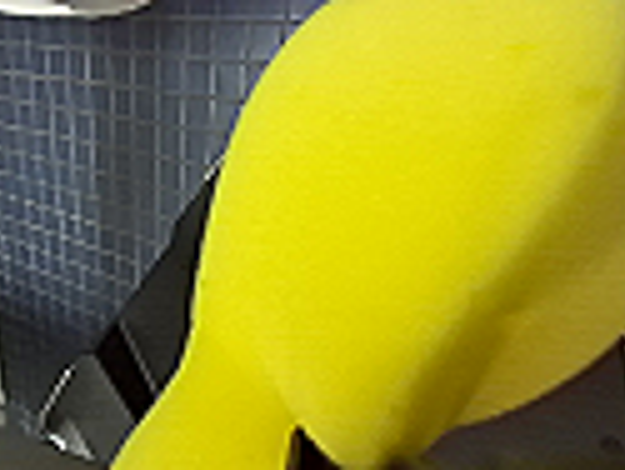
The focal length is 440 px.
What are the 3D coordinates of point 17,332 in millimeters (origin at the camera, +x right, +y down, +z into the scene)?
(-731, 242, 1003)

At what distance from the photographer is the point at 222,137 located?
25.12 inches

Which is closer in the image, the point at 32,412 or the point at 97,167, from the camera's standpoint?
the point at 97,167

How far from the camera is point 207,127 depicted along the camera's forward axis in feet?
2.097

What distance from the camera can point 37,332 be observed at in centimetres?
96.5

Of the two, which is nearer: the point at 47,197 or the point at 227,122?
the point at 227,122

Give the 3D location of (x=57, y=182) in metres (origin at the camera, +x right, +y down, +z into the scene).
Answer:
(-0.493, -0.102, 0.796)

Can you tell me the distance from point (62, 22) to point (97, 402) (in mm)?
616

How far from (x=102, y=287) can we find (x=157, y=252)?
7.03 inches

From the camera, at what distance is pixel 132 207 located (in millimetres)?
737

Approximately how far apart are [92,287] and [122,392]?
1.487ft

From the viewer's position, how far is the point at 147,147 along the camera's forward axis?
0.690 metres

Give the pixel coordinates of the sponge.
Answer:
(417,227)

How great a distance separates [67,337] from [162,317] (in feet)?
2.047

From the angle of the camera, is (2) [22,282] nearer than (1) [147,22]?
No

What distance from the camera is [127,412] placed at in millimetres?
452

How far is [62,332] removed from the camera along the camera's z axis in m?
0.921

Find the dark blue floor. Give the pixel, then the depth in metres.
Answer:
(92, 162), 0.746 metres

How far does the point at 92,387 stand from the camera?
47.1 centimetres
